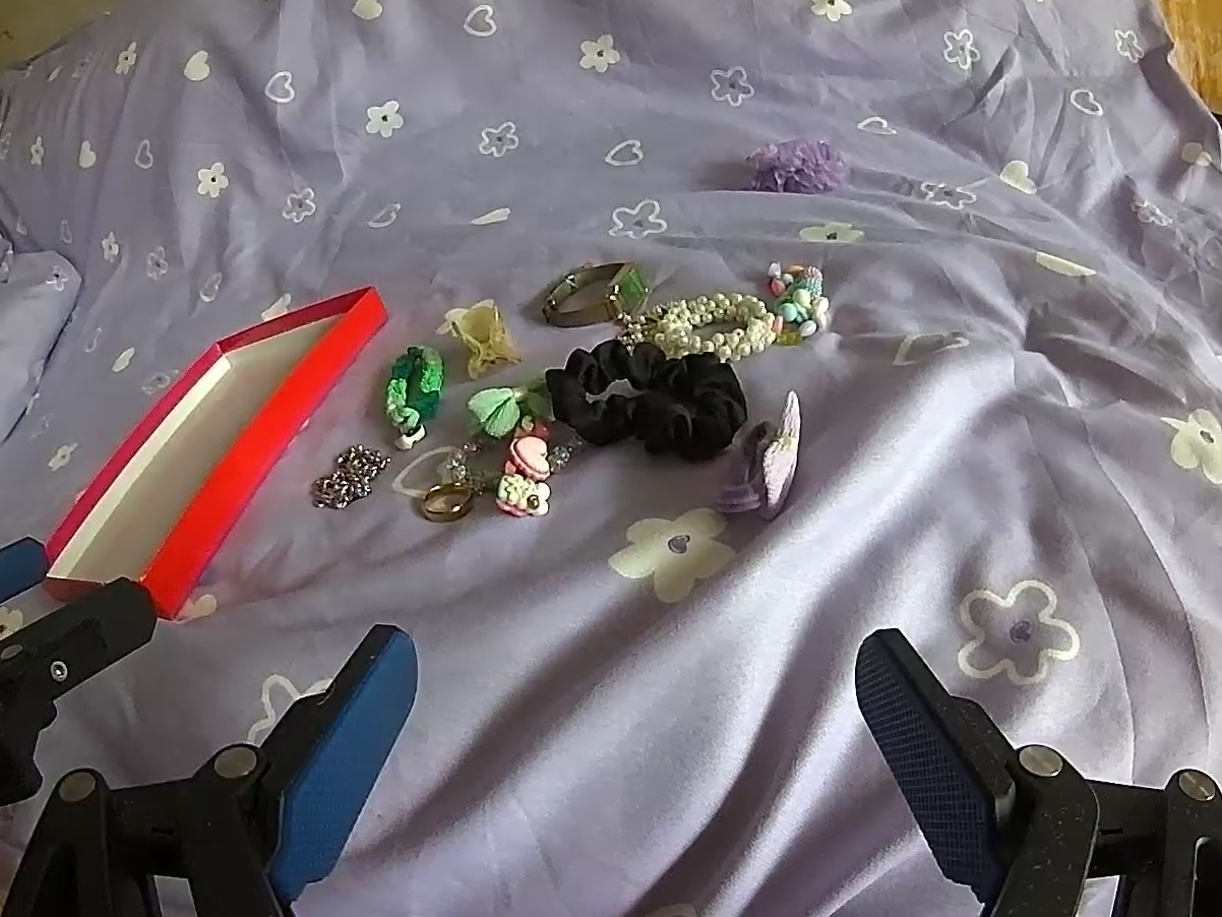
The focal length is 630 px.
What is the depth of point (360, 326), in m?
0.41
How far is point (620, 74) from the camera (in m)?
0.56
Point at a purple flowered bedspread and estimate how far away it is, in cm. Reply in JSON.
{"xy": [1112, 449], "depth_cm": 19.9}
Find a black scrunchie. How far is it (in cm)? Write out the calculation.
Location: (688, 409)
Endpoints: (546, 383), (746, 413)
Size in pixels = √((746 - 546)² + (413 - 383)²) = 202 px
Real size ≈ 8.6 cm
Depth = focal length × real size / size in pixels = 630 × 8.6 / 202 = 26.8 cm
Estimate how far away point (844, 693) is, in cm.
16.3
